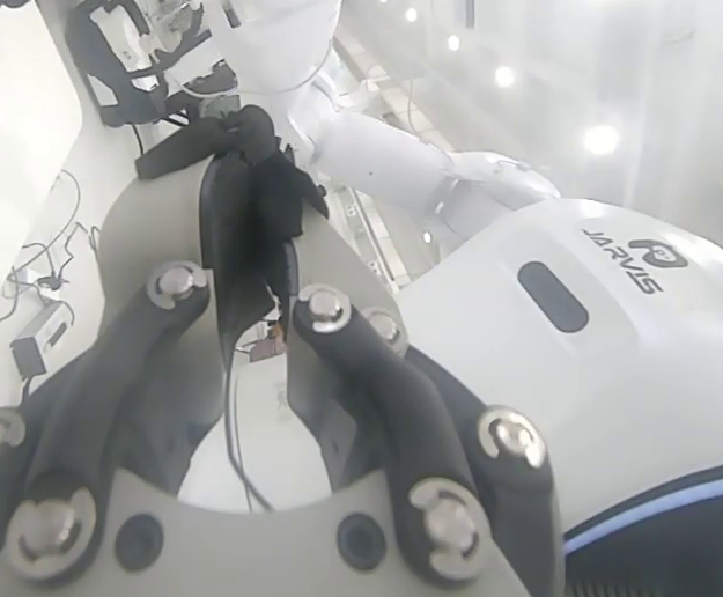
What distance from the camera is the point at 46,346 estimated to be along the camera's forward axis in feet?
5.061

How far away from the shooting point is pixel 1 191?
0.480 meters

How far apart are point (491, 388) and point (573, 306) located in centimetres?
8.2

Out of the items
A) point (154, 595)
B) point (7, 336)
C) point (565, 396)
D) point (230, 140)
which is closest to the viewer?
point (154, 595)

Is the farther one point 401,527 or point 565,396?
point 565,396

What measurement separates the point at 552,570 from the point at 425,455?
0.019 metres

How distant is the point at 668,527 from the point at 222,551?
0.375m

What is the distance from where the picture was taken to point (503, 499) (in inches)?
3.11

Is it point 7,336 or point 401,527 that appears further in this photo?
point 7,336

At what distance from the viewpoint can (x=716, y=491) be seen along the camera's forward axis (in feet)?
1.184

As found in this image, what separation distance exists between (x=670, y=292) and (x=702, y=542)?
0.141 metres

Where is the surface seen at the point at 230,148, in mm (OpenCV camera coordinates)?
(-34, -39, 125)

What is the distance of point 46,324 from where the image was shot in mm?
1545

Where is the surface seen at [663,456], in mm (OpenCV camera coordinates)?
(164, 79, 362)

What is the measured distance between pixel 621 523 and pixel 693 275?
16.5cm

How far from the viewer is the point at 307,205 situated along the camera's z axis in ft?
0.399

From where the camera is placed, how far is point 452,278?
481 millimetres

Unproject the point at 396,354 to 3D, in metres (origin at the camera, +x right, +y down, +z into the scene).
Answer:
(0.004, 0.007, 0.090)

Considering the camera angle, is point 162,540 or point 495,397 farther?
point 495,397

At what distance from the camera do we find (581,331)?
39.9 centimetres

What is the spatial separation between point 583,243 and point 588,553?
199 millimetres

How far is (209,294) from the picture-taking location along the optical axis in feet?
0.305

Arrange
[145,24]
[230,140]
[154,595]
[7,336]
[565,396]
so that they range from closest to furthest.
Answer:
[154,595]
[230,140]
[565,396]
[7,336]
[145,24]
